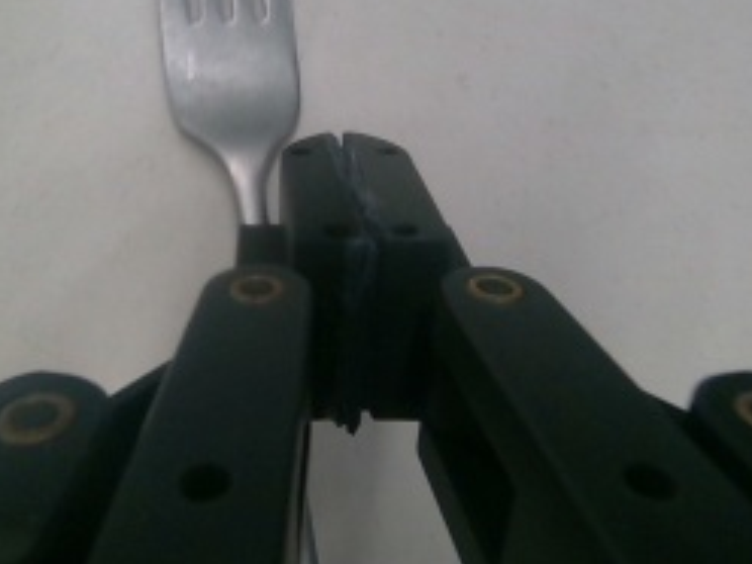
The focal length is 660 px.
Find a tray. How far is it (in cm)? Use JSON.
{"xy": [635, 86], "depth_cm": 12.9}
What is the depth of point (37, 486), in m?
0.06
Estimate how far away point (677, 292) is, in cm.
12.6
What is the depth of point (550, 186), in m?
0.12
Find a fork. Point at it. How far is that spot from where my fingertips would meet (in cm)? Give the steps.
Where the fingertips would meet: at (323, 226), depth ≈ 10.8 cm
Fork: at (231, 53), depth ≈ 11.5 cm
Ahead = object depth - fingertip depth = 11.5 - 10.8 = 0.7 cm
Right of the fingertips ≈ -1.6 cm
Down from the fingertips ≈ -3.1 cm
Straight-line distance = √(ahead² + right² + down²) = √(0.7² + (-1.6)² + (-3.1)²) = 3.6 cm
